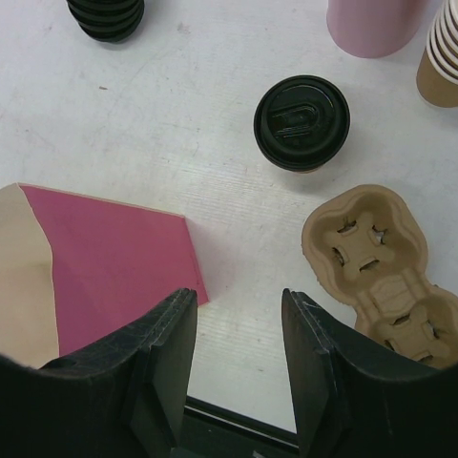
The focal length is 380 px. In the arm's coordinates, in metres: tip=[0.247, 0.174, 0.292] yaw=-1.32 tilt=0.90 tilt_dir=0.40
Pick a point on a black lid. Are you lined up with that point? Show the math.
Black lid: pixel (301, 118)
Going straight down, the gripper lands at: (281, 247)
Offset right in the picture ≈ 0.025 m
Offset up in the picture ≈ 0.121 m
Picture right, in the arm's axes = (cos(yaw), sin(yaw)) = (cos(-1.32), sin(-1.32)) = (0.248, -0.969)
Picture up, in the arm's axes = (-sin(yaw), cos(yaw)) = (0.969, 0.248)
Move = offset right × picture right + offset up × picture up = 0.025 × (0.248, -0.969) + 0.121 × (0.969, 0.248) = (0.123, 0.006) m
Goal = tip + move = (0.247, 0.174) + (0.123, 0.006) = (0.370, 0.180) m
Distance to move = √(0.123² + 0.006²) = 0.123 m
Lined up (within 0.02 m)? 0.123 ≥ 0.02, so no
